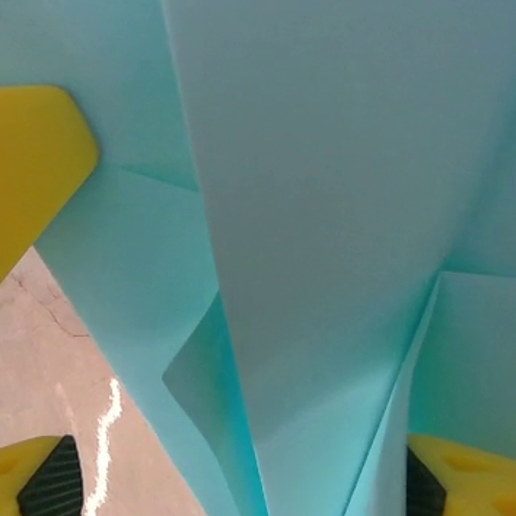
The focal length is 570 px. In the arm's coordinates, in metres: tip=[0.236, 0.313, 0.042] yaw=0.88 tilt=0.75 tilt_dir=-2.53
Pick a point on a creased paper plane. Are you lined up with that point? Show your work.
Creased paper plane: at (344, 159)
Where the gripper would land if lowered vertically: (250, 449)
Offset right in the image ≈ 0.012 m
Offset up in the image ≈ 0.049 m
Image right, in the arm's axes = (cos(yaw), sin(yaw)) = (cos(0.88), sin(0.88)) = (0.637, 0.771)
Image up, in the arm's axes = (-sin(yaw), cos(yaw)) = (-0.771, 0.637)
Move = offset right × image right + offset up × image up = 0.012 × (0.637, 0.771) + 0.049 × (-0.771, 0.637) = (-0.030, 0.040) m
Target = tip + move = (0.236, 0.313) + (-0.030, 0.040) = (0.206, 0.353) m
Length of the move = √((-0.030)² + 0.040²) = 0.050 m
Lined up (within 0.02 m)? 0.050 ≥ 0.02, so no
